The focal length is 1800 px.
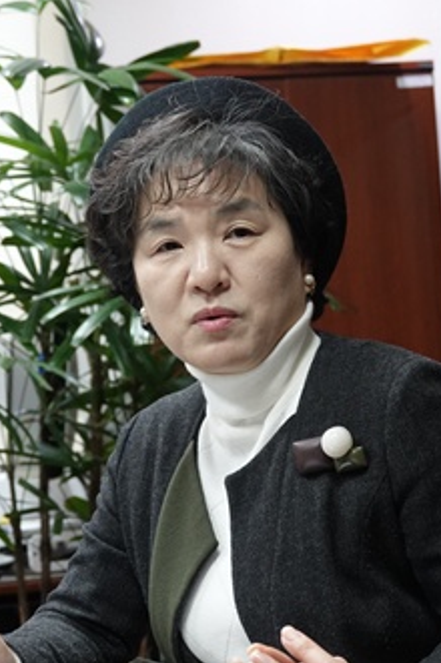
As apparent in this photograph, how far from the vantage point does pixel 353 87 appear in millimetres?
5723

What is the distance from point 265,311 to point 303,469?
196mm

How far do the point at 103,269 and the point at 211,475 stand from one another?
324 mm

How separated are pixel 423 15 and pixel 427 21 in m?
0.03

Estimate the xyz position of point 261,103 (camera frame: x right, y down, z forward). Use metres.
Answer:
(0.05, -0.25, 1.98)

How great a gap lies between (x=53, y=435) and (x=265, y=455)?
2311 millimetres

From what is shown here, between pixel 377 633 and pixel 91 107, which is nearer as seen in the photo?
pixel 377 633

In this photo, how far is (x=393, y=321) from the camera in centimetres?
585

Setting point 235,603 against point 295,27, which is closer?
point 235,603

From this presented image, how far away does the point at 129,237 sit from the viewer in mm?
1983

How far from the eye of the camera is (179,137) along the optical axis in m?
1.93

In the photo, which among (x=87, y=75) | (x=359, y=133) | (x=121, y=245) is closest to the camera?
(x=121, y=245)

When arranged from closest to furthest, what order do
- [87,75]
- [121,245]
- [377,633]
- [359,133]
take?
1. [377,633]
2. [121,245]
3. [87,75]
4. [359,133]

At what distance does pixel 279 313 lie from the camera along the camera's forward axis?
189 cm

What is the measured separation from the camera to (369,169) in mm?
5836

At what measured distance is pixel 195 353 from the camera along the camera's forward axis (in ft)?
6.15

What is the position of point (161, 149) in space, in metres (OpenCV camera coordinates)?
(-0.06, -0.20, 1.93)

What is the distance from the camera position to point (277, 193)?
191cm

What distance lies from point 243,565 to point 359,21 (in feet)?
15.3

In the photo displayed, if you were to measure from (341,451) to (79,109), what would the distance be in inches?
172

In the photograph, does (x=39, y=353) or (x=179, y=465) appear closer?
(x=179, y=465)

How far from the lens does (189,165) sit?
1897mm

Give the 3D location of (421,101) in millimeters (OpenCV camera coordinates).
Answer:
(662, -757, 5902)
